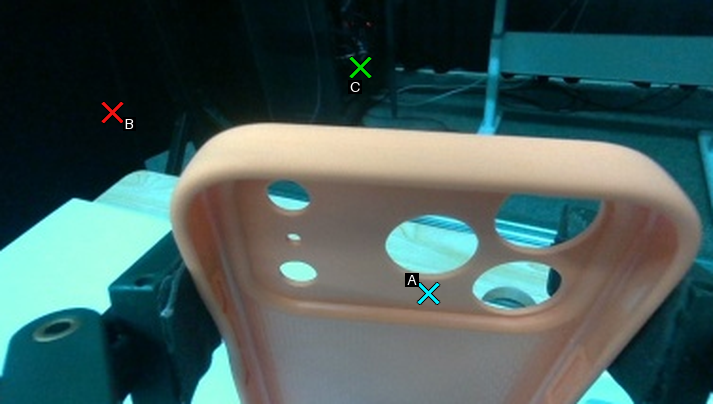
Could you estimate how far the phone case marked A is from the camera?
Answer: It's 7.7 cm away.
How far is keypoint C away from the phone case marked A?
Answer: 175.3 cm
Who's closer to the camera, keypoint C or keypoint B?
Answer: Keypoint B is nearer the lens.
